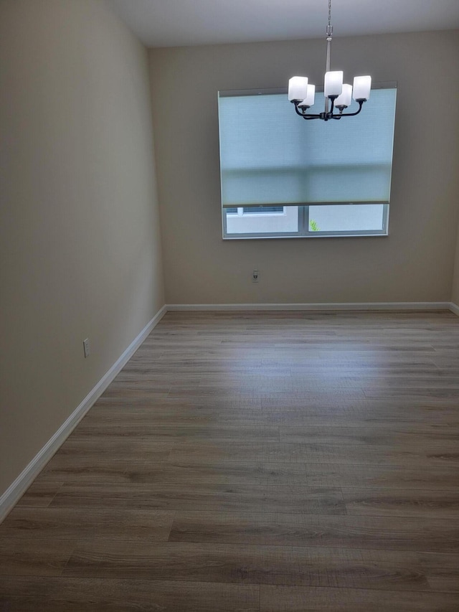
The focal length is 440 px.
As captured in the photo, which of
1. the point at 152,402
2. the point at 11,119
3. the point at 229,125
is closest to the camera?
the point at 11,119

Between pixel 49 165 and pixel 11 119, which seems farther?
pixel 49 165

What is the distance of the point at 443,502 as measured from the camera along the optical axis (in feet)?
6.57

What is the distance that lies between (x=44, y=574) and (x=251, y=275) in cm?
376

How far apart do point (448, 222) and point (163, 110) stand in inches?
129

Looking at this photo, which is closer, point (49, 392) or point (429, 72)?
point (49, 392)

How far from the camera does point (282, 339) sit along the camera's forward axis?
414cm

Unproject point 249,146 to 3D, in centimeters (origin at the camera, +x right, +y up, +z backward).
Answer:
(21, 171, -466)

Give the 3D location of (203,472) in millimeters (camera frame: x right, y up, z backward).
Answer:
(-136, -862, -2262)

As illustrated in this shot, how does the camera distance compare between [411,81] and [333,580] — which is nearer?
[333,580]

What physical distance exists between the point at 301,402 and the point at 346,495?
92cm

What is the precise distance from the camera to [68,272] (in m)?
2.69

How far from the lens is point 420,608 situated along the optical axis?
1.52 meters

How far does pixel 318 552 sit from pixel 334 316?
331 cm

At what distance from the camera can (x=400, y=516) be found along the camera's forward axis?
1926mm

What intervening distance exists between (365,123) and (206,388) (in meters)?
3.20

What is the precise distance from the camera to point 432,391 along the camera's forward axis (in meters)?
3.05

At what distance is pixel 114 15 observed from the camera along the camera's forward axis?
3.52m

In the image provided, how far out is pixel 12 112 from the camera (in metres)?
2.11

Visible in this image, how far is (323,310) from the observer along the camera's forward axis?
5059mm

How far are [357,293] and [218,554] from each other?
3.74m

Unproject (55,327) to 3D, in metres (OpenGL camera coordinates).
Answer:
(-1.01, -0.12, -2.53)

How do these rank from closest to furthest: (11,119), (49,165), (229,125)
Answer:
(11,119)
(49,165)
(229,125)
